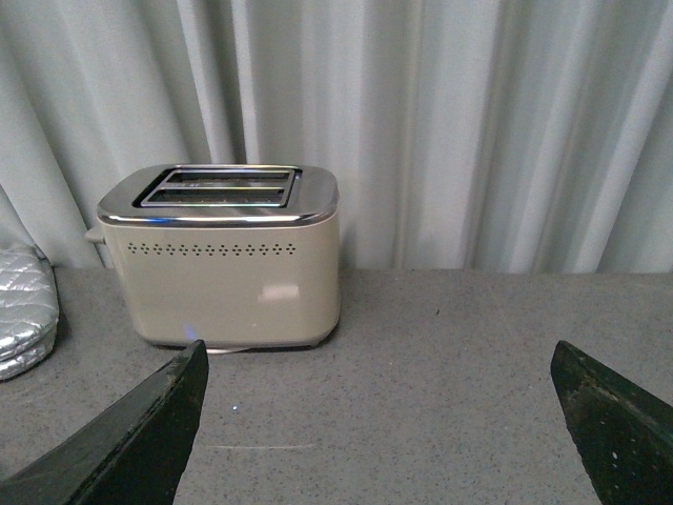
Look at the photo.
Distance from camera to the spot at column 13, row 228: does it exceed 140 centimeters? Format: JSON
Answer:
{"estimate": false}
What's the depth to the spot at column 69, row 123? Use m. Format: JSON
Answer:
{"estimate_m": 0.584}
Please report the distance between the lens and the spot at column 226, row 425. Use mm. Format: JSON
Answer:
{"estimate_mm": 409}
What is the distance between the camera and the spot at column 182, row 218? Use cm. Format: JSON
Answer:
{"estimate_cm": 40.0}
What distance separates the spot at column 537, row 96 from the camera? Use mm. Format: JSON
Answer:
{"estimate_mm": 545}
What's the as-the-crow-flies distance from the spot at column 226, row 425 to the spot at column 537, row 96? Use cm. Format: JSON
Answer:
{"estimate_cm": 54.7}
